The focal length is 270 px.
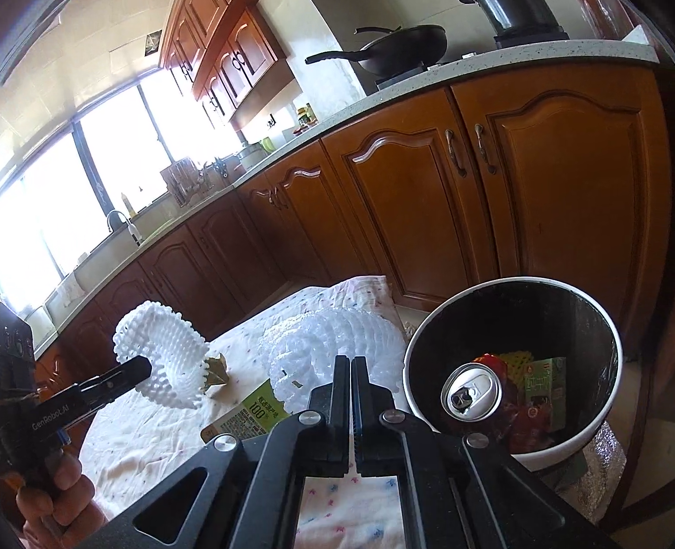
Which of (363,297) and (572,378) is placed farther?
(363,297)

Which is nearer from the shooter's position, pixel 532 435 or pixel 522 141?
pixel 532 435

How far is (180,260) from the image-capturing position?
1.226m

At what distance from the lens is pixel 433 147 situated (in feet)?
1.691

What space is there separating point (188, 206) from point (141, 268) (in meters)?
0.529

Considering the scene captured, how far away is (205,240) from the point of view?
1.290 metres

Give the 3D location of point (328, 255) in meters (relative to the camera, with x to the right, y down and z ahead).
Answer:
(-0.036, -0.077, 1.107)

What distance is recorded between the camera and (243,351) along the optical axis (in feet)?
1.324

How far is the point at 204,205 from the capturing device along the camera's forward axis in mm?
1274

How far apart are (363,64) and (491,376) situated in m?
0.860

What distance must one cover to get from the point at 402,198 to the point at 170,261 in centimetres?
115.2

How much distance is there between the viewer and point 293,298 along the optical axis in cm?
48.2

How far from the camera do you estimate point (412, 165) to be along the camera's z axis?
22.93 inches

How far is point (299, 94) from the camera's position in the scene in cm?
128.8

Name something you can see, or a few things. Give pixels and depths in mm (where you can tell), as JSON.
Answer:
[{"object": "green packet", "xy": [546, 392], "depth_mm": 196}, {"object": "green carton", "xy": [248, 416], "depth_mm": 239}, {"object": "white bin", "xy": [513, 374]}, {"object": "opened drink can", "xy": [471, 392], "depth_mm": 173}]

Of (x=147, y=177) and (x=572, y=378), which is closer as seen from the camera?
(x=572, y=378)

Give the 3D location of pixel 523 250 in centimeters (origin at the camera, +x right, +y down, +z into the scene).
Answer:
(41.2, -6.0, 50.0)

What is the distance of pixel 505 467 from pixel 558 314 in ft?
0.774
